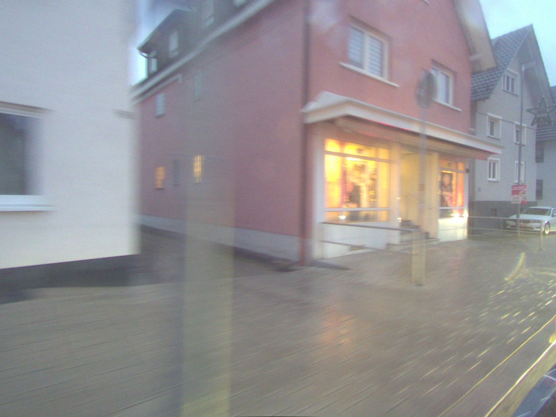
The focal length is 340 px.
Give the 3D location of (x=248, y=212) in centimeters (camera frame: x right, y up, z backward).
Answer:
(-88, -12, -1033)

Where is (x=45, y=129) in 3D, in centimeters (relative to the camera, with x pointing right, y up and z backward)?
(-304, 100, -450)

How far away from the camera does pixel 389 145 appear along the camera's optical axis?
9970 mm

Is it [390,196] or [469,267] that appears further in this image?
[390,196]

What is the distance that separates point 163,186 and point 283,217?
844cm

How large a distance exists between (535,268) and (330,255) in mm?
4660

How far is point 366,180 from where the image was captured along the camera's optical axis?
9.48m

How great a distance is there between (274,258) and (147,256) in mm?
3221

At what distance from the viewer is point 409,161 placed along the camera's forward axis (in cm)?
1199

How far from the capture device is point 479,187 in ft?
59.5

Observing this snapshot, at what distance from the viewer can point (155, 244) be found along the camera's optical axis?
10930 mm

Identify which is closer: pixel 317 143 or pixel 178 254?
pixel 317 143

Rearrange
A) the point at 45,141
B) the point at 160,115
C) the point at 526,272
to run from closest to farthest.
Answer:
the point at 45,141 → the point at 160,115 → the point at 526,272

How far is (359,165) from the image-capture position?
9251mm

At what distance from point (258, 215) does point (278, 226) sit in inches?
38.0

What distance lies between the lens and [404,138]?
911 centimetres

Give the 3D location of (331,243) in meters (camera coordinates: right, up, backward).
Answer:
(1.30, -0.82, -8.44)

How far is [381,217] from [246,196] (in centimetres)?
406

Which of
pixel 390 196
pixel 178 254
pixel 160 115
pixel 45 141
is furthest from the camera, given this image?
pixel 390 196

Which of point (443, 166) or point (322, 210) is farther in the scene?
point (443, 166)

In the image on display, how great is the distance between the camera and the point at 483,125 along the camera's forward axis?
18244mm

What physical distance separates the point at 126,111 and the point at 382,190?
7.35 metres

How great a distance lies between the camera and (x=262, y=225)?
982cm
